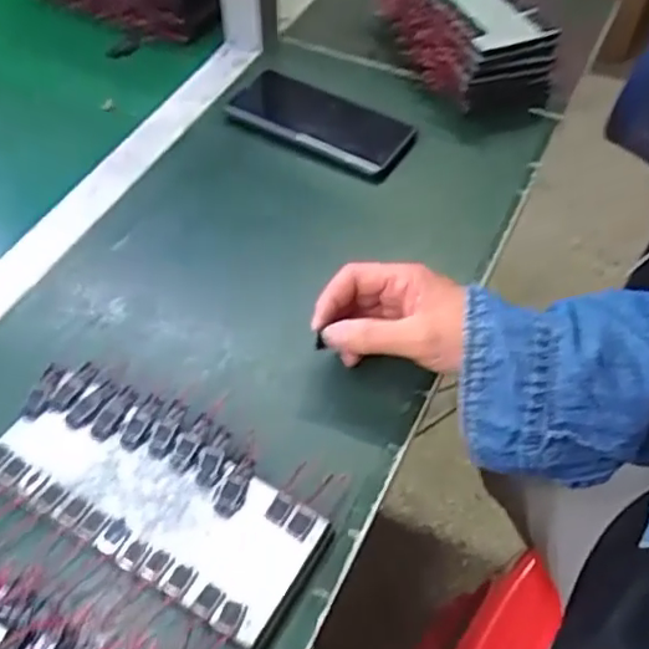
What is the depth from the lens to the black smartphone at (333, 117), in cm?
64.2
